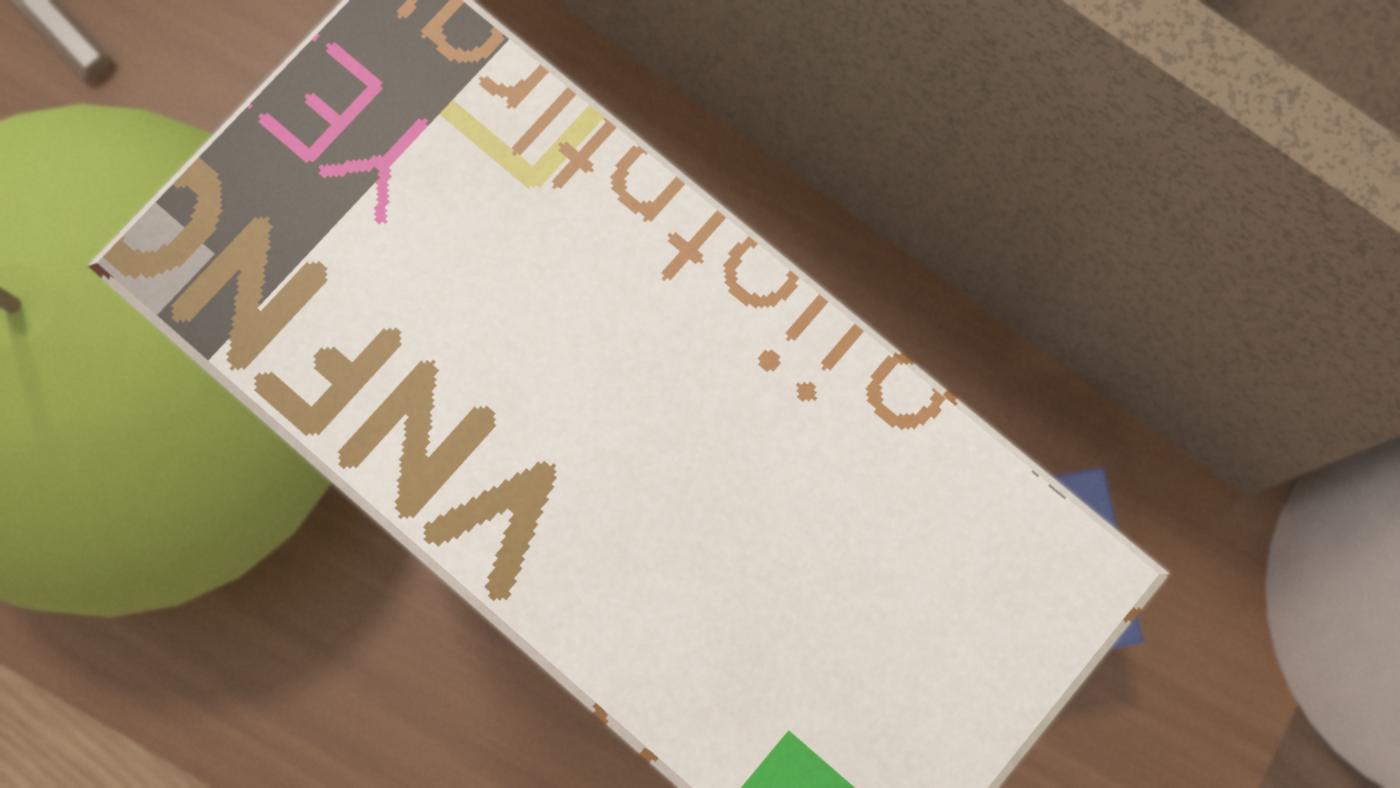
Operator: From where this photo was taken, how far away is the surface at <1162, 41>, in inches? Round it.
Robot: 8 in
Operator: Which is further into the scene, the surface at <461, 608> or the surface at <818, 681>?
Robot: the surface at <461, 608>
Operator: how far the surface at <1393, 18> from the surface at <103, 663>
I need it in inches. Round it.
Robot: 11 in
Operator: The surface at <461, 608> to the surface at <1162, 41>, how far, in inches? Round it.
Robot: 7 in
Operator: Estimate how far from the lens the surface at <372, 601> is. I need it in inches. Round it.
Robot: 12 in
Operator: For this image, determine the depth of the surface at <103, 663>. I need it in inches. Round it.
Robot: 12 in
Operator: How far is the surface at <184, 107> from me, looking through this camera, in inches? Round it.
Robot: 13 in
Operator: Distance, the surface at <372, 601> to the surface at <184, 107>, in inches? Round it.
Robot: 4 in
